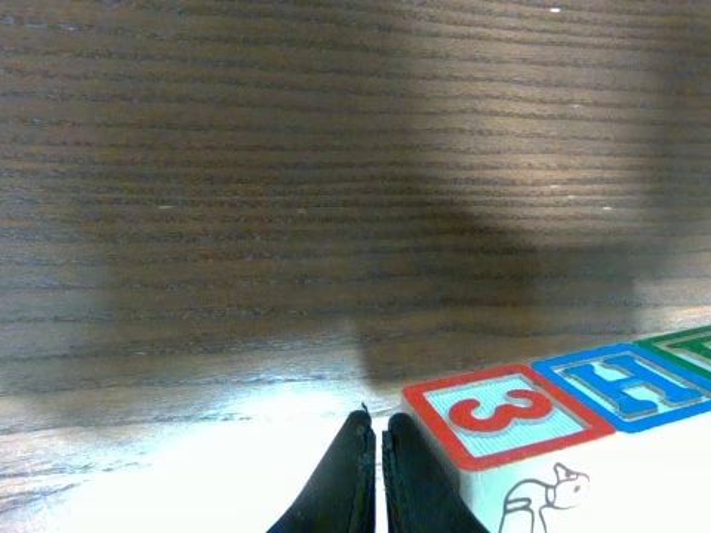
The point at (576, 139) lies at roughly 13.6 cm from the camera.
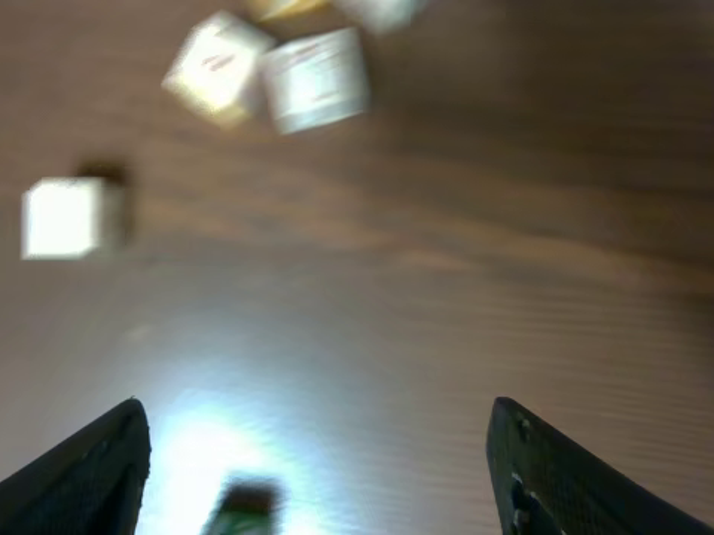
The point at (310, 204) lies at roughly 23.1 cm from the camera.
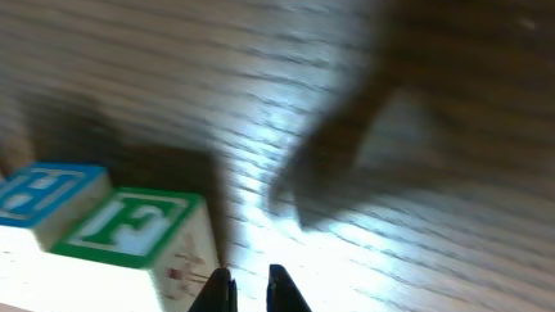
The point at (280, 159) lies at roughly 9.8 cm from the camera.
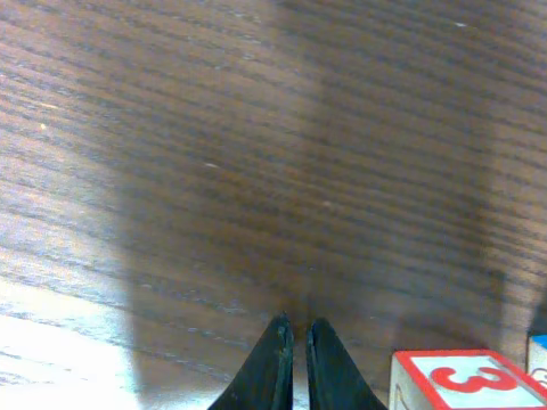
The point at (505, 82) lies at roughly 9.5 cm from the camera.
